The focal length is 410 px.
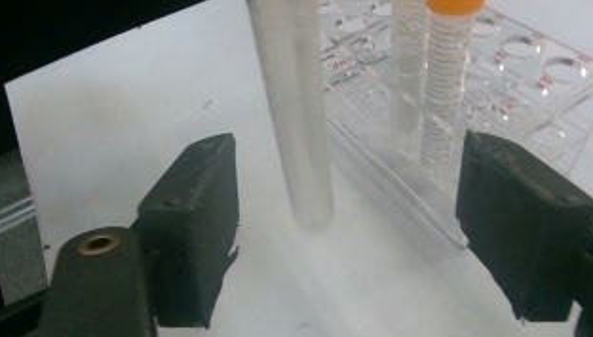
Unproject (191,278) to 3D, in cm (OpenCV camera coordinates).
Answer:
(-1.9, 2.0, 7.5)

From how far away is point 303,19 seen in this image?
0.338ft

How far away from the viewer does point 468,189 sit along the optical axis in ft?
0.315

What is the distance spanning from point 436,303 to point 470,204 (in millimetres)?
110

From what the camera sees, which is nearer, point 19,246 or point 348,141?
point 348,141

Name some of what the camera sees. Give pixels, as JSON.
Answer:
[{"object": "clear rack", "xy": [525, 82]}]

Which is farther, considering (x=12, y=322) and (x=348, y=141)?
(x=348, y=141)

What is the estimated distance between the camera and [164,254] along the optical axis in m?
0.074

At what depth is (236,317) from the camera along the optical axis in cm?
20.1

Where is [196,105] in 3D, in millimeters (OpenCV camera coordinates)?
(-73, -46, 310)

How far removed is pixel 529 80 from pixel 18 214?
1.263 metres

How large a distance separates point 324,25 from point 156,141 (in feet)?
0.467

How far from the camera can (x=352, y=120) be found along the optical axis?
0.270m

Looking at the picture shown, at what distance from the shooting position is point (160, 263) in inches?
2.93

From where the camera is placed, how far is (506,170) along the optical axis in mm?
82

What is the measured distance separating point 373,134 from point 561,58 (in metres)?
0.106

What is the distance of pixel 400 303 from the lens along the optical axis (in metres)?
0.192

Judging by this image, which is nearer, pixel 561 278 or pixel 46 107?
pixel 561 278
